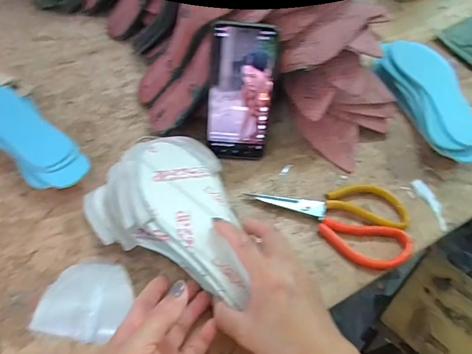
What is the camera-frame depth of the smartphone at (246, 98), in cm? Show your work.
Edges: (246, 22), (236, 158)
Physical size across the line of sight ≈ 16.4 cm
Apparent size = √((246 - 236)² + (158 - 22)²) = 136 px
Focal length ≈ 360 px
Distance from the camera = focal length · physical size / apparent size = 360 · 16.4 / 136 = 43.4 cm
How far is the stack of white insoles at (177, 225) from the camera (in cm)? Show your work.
Edges: (84, 198), (250, 281)
Physical size across the line of sight ≈ 19.2 cm
Apparent size = √((250 - 84)² + (281 - 198)²) = 186 px
Distance from the camera = focal length · physical size / apparent size = 360 · 19.2 / 186 = 37.2 cm
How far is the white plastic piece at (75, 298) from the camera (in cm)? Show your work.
Edges: (36, 305), (132, 304)
Physical size across the line of sight ≈ 9.2 cm
Apparent size = √((132 - 36)² + (305 - 304)²) = 96 px
Distance from the camera = focal length · physical size / apparent size = 360 · 9.2 / 96 = 34.5 cm
